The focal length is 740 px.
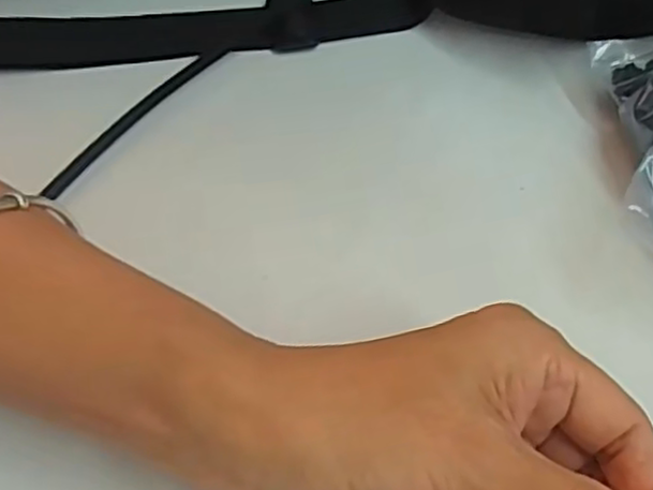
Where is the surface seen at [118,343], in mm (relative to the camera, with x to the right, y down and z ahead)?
(-54, 26, 213)

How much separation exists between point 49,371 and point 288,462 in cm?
7.3

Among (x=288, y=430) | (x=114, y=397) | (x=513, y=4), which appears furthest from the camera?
(x=513, y=4)

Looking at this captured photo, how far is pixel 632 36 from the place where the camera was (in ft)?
0.99

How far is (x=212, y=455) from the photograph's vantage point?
8.13 inches

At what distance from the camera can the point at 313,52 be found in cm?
33.6

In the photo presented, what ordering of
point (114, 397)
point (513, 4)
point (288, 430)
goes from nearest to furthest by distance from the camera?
1. point (288, 430)
2. point (114, 397)
3. point (513, 4)

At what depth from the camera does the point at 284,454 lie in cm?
19.3

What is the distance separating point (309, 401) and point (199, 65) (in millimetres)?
184

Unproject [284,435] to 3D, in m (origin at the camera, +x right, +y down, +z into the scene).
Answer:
(-0.010, 0.048, 0.193)

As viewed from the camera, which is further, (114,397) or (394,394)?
(114,397)

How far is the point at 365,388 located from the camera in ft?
0.64

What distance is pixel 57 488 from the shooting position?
26.6 centimetres

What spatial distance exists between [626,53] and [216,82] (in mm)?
176

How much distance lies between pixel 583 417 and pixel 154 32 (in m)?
0.25

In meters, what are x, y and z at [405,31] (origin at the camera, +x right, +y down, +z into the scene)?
(0.037, -0.098, 0.338)

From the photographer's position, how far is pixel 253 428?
0.20 metres

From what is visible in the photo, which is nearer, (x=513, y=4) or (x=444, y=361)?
(x=444, y=361)

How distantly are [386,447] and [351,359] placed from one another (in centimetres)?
2.8

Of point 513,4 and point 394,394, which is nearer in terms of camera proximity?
point 394,394

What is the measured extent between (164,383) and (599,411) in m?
0.12

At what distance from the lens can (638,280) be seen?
0.27 metres

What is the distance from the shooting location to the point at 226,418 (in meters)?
0.20
